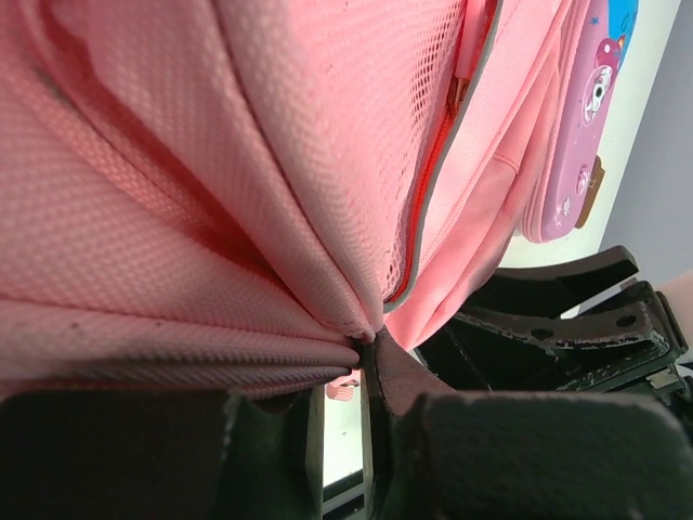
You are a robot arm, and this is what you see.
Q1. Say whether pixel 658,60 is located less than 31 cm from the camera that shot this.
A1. No

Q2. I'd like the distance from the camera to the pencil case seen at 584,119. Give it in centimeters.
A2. It's roughly 33.8 cm from the lens.

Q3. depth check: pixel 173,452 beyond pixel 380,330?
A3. No

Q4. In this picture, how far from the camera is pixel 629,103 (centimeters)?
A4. Close to 54.8 cm.

